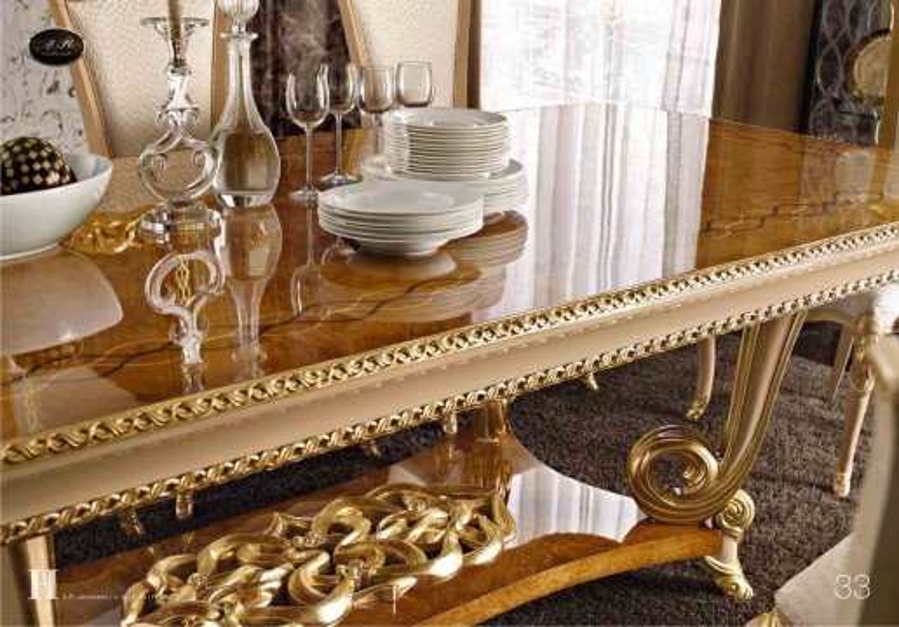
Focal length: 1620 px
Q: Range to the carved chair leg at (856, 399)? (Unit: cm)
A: 351.3 centimetres
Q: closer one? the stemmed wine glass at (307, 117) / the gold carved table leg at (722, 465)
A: the stemmed wine glass
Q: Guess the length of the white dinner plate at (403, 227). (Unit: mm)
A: 233 millimetres
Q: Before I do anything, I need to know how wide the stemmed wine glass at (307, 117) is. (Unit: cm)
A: 6.2 centimetres
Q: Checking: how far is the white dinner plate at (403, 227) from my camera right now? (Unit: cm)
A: 235.8 centimetres
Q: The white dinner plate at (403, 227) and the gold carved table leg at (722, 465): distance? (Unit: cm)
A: 108.3 centimetres
